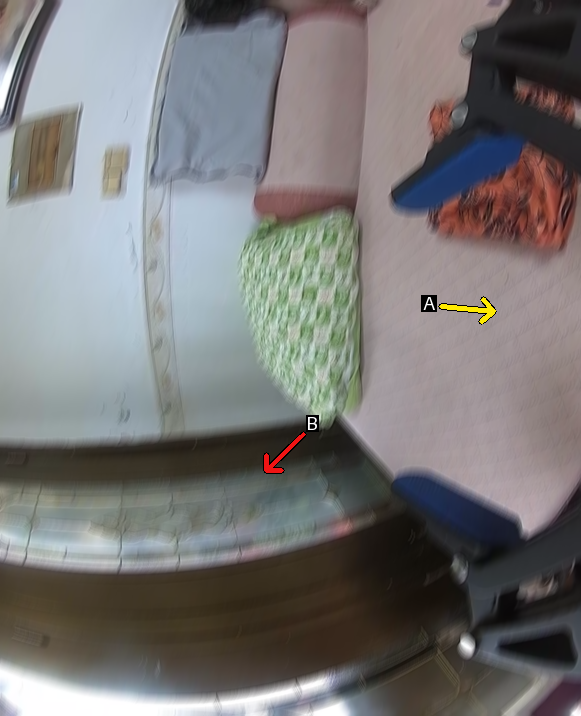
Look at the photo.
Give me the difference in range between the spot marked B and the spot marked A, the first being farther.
approx. 28.9 in
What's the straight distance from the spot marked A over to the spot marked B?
approx. 38.6 in
